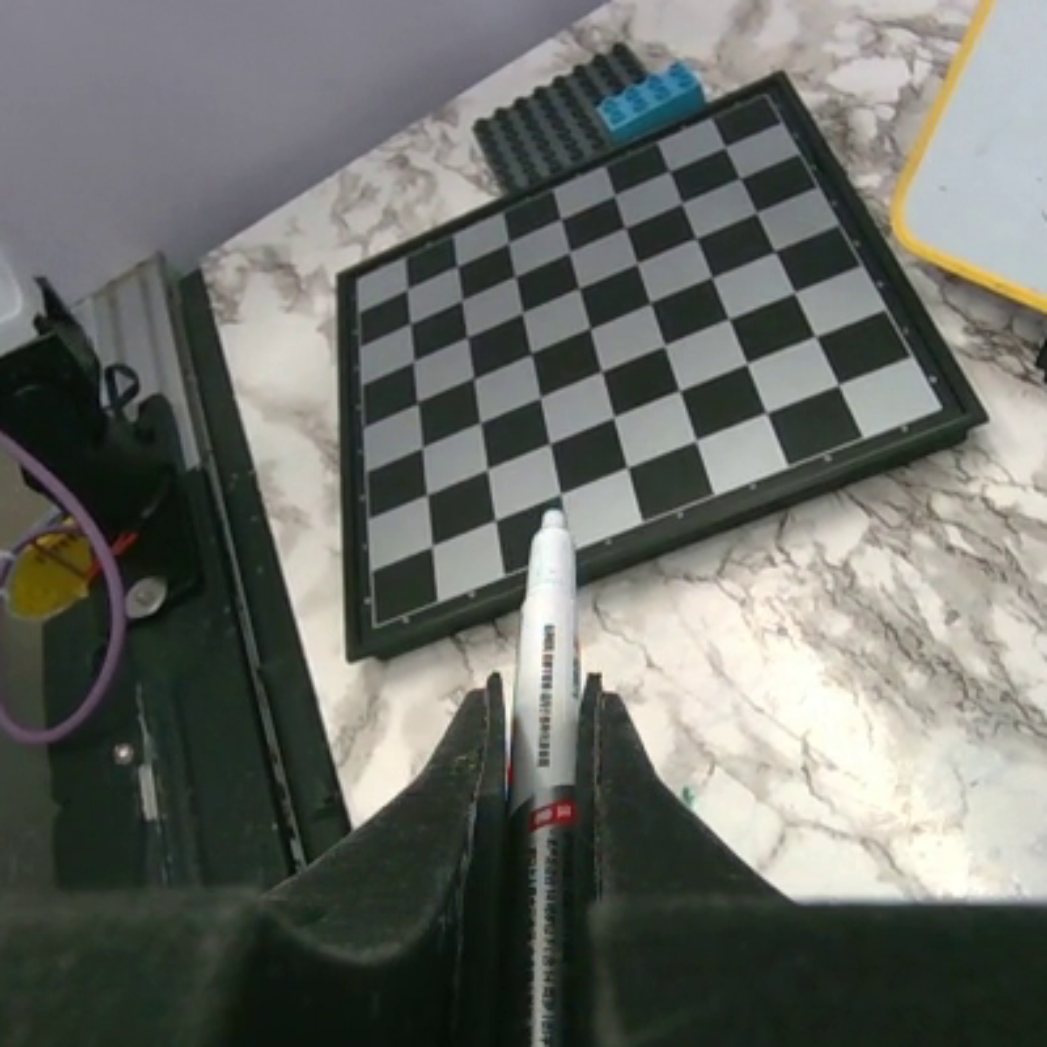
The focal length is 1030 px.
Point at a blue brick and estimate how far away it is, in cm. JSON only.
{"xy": [671, 92], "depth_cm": 64.9}
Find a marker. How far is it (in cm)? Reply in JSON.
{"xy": [543, 831], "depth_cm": 11.4}
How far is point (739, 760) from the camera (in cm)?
42.3
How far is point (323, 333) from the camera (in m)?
0.699
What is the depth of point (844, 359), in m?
0.489
